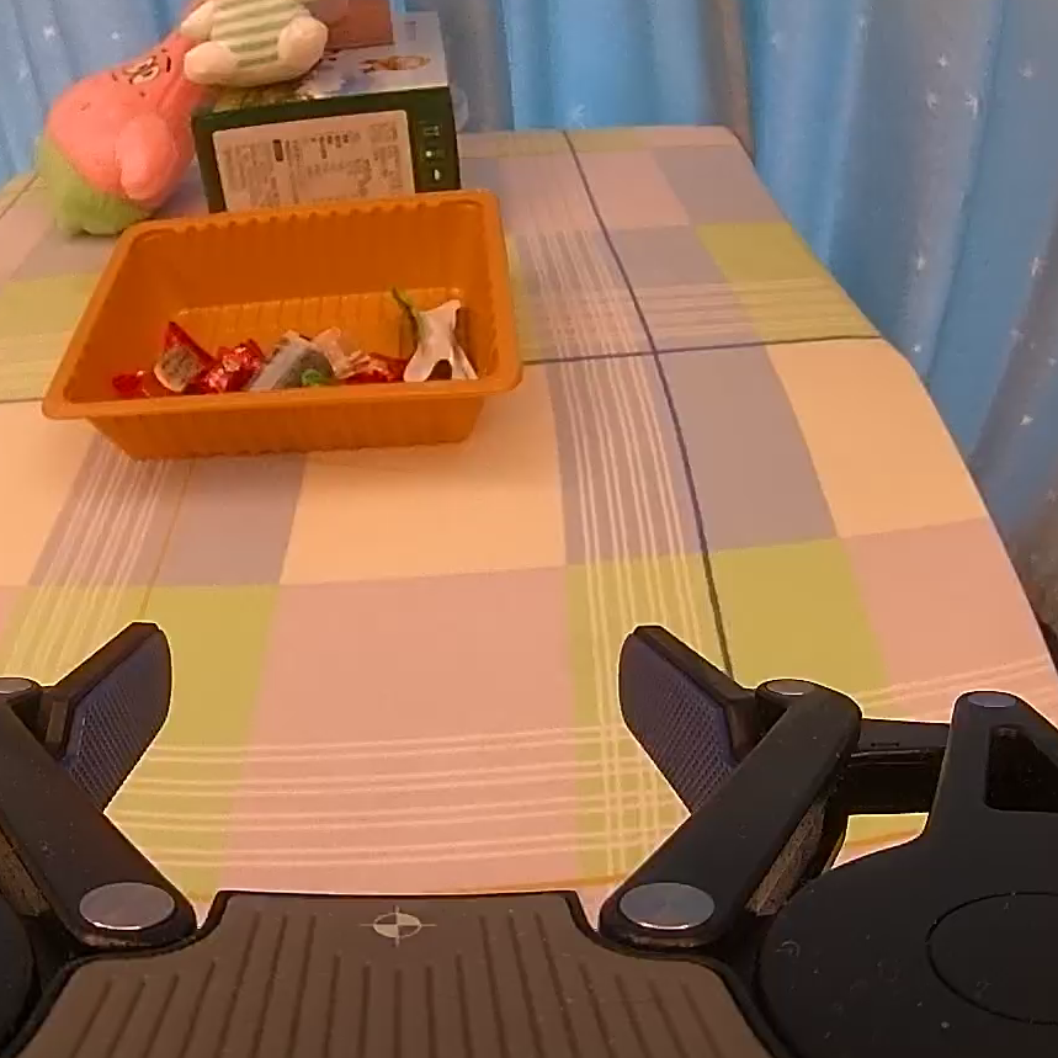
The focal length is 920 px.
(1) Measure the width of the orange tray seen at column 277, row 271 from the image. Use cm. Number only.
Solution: 27
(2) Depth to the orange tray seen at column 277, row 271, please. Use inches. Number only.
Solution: 26
